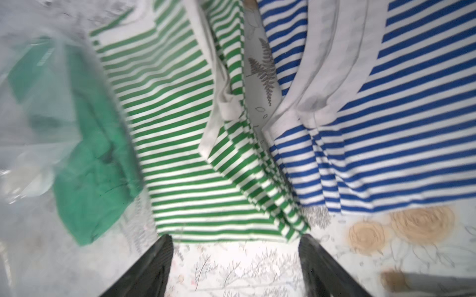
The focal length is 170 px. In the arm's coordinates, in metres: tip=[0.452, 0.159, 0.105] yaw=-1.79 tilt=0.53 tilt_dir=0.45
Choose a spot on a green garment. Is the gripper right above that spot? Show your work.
Green garment: pixel (98, 182)
Spot straight below the gripper: (260, 203)
Error right in the picture: about -0.225 m
Error up in the picture: about -0.002 m
Picture right, in the arm's axes = (cos(yaw), sin(yaw)) = (cos(-1.79), sin(-1.79)) = (-0.217, -0.976)
Picture up, in the arm's axes = (-sin(yaw), cos(yaw)) = (0.976, -0.217)
Move = error right * picture right + error up * picture up = -0.225 * (-0.217, -0.976) + (-0.002) * (0.976, -0.217) = (0.047, 0.220) m
New position = tip + move = (0.452, 0.159) + (0.047, 0.220) = (0.499, 0.379) m
Length of the move = sqrt(0.047^2 + 0.220^2) = 0.225 m
Lined up (within 0.02 m)? 0.225 >= 0.02, so no
